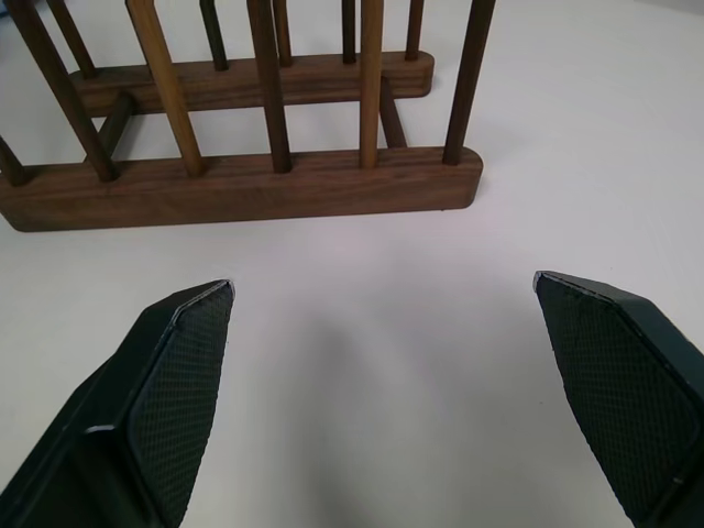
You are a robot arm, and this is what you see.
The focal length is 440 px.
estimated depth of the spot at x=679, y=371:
0.060 m.
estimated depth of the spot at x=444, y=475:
0.122 m.
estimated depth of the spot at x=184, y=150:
0.178 m.
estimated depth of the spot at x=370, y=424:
0.135 m.
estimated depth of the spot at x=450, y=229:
0.191 m.
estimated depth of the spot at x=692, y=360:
0.063 m.
